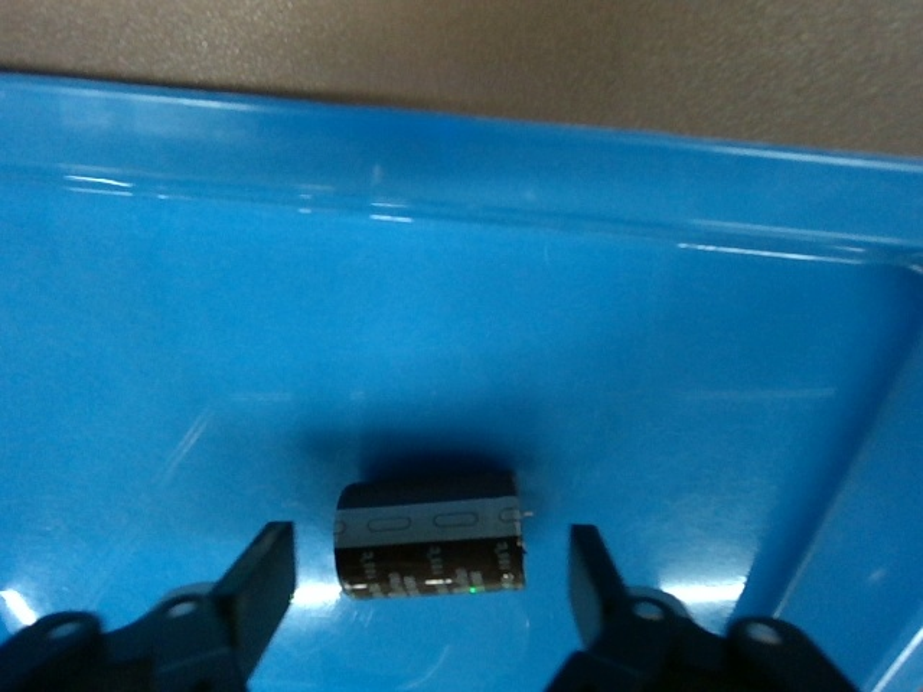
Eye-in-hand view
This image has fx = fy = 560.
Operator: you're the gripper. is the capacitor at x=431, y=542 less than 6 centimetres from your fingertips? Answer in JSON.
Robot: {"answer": true}
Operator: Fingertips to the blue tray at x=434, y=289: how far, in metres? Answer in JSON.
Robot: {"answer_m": 0.084}
